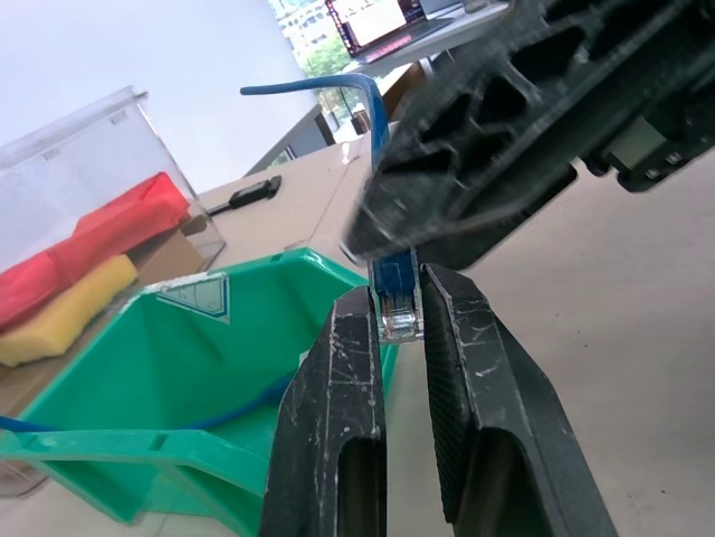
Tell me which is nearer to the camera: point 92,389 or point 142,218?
point 92,389

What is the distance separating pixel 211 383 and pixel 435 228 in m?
0.233

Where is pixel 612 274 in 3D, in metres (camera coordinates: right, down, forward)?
(0.127, 0.002, 0.218)

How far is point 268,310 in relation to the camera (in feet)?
0.826

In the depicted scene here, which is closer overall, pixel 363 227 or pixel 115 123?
pixel 363 227

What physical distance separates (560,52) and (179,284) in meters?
0.242

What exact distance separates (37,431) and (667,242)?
324 mm

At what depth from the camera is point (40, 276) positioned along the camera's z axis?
32.9 cm

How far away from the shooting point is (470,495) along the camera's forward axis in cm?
6.3

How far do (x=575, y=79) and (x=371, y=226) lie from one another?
0.138 feet

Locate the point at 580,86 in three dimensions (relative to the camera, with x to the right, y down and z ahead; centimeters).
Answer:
(3.6, -3.0, 7.0)

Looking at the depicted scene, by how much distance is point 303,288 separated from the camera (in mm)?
234

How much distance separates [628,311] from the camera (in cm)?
19.6

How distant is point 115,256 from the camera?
0.376 metres

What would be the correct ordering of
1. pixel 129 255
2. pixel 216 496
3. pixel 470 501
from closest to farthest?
pixel 470 501 → pixel 216 496 → pixel 129 255

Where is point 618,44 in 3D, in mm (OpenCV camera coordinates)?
(42, -36, 69)

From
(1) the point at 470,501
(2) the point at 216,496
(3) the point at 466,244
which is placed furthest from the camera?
(2) the point at 216,496

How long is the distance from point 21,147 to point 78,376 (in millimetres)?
186

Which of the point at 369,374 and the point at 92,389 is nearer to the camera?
the point at 369,374

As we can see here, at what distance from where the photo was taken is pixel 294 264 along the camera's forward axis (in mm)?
226

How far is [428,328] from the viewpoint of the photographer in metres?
0.084

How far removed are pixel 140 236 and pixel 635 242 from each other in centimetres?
38.4

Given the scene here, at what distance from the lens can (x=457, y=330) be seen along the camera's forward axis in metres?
0.069
